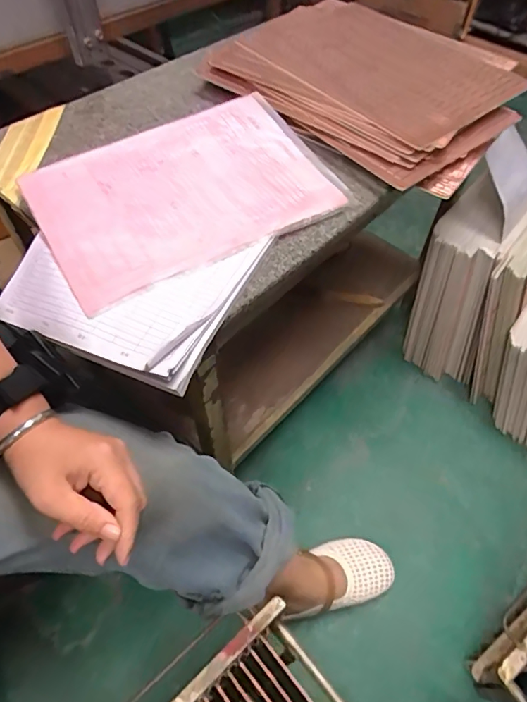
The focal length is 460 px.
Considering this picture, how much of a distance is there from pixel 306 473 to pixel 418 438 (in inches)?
9.29

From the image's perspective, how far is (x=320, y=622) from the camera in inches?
29.55

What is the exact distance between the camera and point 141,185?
498 mm

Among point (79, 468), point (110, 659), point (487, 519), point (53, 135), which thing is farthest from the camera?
point (487, 519)

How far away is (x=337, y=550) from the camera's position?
2.477ft

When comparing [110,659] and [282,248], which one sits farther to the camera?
[110,659]

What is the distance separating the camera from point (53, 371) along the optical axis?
0.408 meters

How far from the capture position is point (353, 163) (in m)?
0.534

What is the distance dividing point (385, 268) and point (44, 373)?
2.227 feet

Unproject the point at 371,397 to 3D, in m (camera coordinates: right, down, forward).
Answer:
(0.223, 0.095, 0.952)

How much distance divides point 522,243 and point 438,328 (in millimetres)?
215

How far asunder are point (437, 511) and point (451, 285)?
403 mm

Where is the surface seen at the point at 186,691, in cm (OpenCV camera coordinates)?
(-8.3, 36.6, 52.4)

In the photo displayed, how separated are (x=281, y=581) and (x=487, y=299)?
0.557 meters

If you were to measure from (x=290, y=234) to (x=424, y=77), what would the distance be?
0.989ft

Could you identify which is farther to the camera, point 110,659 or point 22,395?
point 110,659

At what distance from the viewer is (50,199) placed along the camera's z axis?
478 mm

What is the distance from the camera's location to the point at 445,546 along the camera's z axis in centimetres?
79.4

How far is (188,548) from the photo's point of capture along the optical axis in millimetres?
427

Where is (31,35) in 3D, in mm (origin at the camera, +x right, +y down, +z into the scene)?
(-272, -370, 534)

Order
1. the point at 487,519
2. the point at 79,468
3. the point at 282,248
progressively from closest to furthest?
1. the point at 79,468
2. the point at 282,248
3. the point at 487,519

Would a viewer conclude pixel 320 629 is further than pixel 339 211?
Yes

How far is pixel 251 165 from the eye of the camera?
524 millimetres
